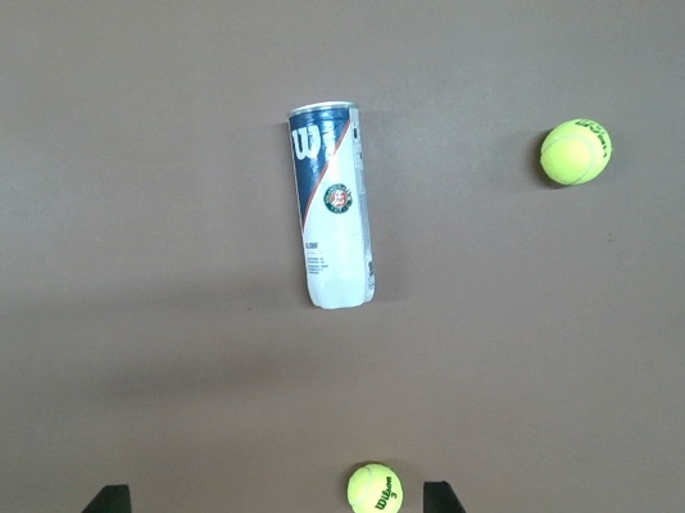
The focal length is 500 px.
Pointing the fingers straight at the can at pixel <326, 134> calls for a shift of 2.9 cm right and 19.5 cm up.
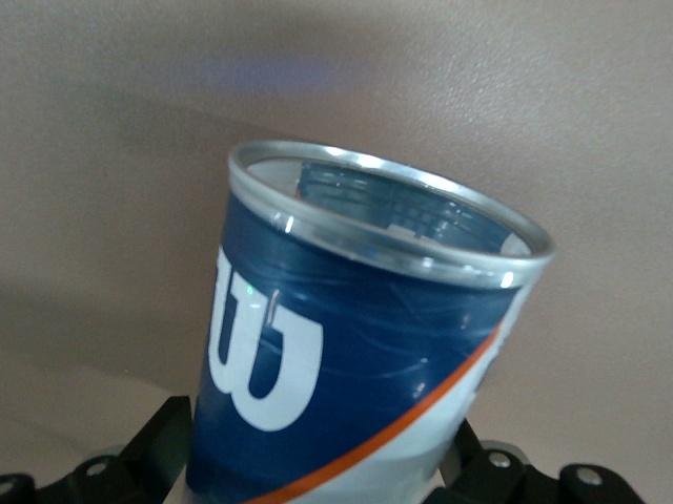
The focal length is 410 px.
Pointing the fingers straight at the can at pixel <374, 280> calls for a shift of 1.7 cm right and 6.4 cm up.
